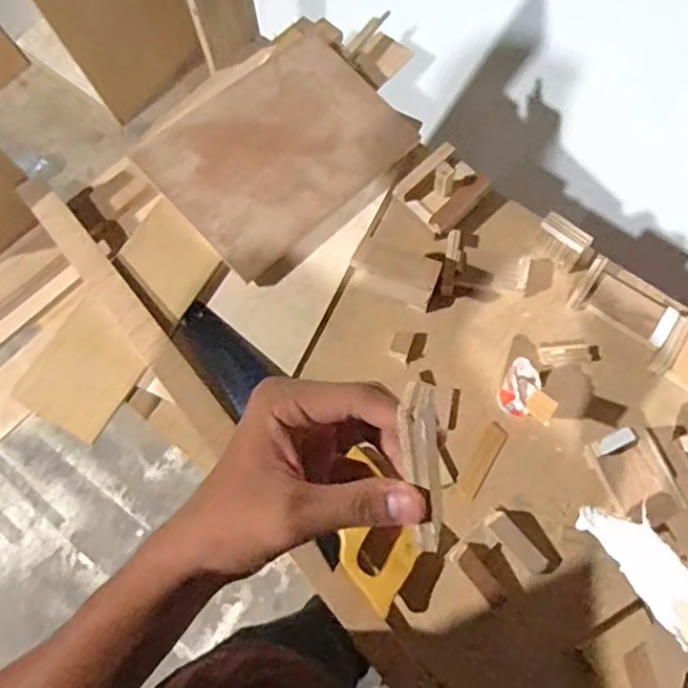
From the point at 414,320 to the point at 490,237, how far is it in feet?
0.522

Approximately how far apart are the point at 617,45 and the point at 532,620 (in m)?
1.001

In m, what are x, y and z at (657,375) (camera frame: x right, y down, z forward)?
(0.378, 0.037, 0.707)

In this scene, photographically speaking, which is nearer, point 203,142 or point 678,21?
point 203,142

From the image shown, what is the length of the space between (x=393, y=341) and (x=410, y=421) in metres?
0.493

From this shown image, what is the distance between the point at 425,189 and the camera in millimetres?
774

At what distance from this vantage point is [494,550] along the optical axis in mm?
666

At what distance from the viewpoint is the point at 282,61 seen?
0.807 meters

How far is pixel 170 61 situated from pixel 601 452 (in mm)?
1521

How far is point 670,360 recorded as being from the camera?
70.3 cm

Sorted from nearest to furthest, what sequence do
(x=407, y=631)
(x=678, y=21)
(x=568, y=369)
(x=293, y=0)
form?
1. (x=407, y=631)
2. (x=568, y=369)
3. (x=678, y=21)
4. (x=293, y=0)

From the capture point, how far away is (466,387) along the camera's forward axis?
73.5 cm

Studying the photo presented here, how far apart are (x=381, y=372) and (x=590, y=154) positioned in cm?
76.8

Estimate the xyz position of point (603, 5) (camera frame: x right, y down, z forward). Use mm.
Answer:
(483, -629, 1028)

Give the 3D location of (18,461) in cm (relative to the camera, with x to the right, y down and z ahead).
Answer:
(-77.8, 27.5, 153.4)

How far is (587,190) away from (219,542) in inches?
45.96

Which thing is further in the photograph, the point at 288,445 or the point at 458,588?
the point at 458,588

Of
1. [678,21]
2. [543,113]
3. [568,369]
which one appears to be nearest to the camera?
[568,369]

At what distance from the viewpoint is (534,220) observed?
2.533ft

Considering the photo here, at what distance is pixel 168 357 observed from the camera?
2.399 ft

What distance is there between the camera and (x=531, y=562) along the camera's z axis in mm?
665

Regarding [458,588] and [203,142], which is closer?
[458,588]

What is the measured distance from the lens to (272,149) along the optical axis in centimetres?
76.2
